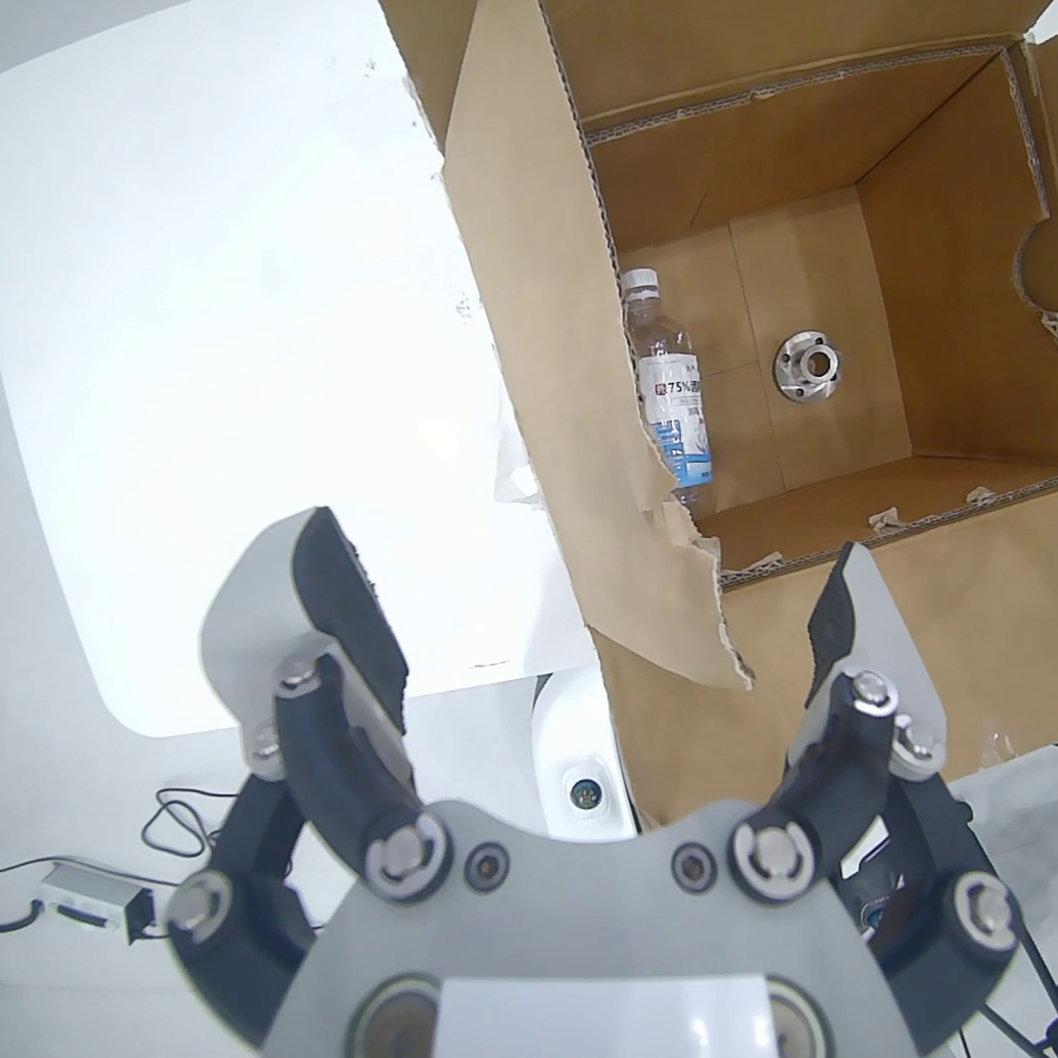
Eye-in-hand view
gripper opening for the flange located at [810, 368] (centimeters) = 5.2
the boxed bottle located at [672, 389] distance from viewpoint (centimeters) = 33.3
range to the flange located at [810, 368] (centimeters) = 38.9
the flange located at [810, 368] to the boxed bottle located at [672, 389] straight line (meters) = 0.136
